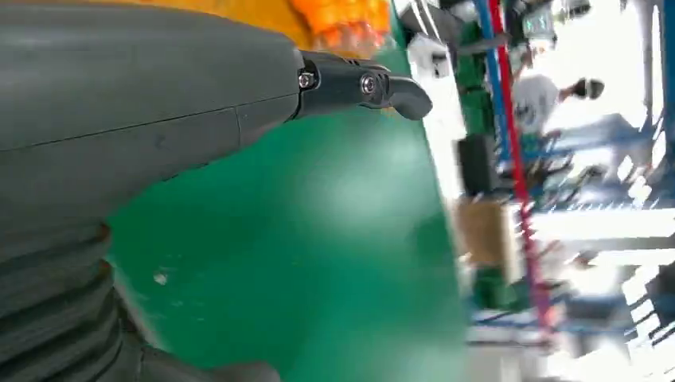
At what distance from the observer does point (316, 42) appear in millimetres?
461

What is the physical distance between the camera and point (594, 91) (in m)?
2.213

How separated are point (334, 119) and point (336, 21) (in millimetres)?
134

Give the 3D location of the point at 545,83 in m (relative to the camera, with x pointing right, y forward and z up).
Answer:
(1.388, 2.313, 0.747)

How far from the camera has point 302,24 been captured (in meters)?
0.448

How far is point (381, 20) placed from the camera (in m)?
0.534

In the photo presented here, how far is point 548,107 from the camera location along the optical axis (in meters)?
2.365

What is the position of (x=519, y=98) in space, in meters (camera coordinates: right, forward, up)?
(1.253, 2.404, 0.673)

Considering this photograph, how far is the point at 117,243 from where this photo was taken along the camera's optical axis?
0.756ft

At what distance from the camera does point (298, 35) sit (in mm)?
441

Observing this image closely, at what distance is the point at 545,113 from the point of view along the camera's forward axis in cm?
240.1

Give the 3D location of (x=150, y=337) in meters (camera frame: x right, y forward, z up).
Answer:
(-0.137, 0.240, -0.103)

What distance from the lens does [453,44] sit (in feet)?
2.693
